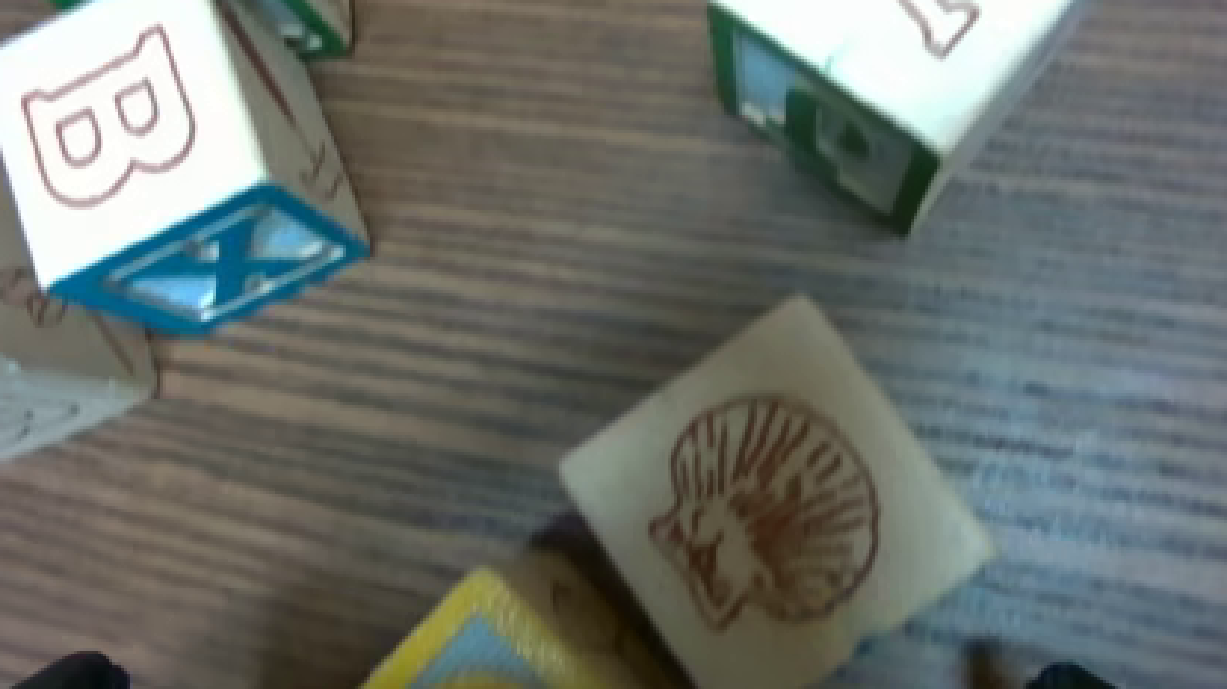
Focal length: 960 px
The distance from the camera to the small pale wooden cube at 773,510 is 8.8 centimetres.
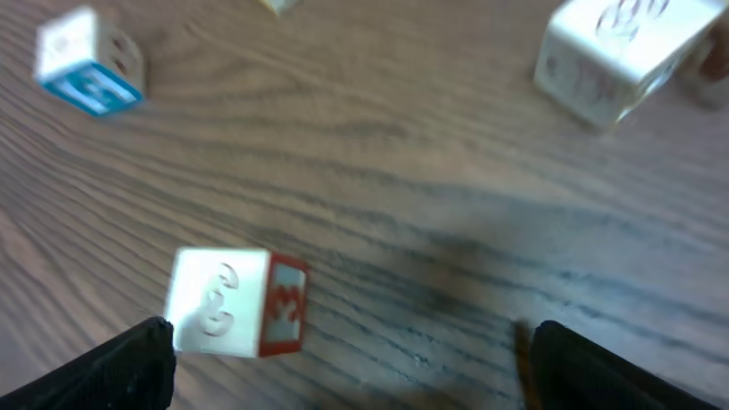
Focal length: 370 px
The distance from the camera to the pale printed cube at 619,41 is 9.7 centimetres.
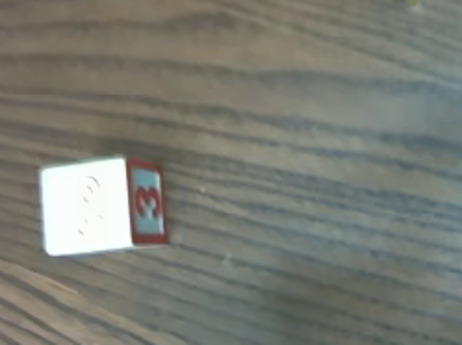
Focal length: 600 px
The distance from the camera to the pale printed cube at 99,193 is 19.5 centimetres.
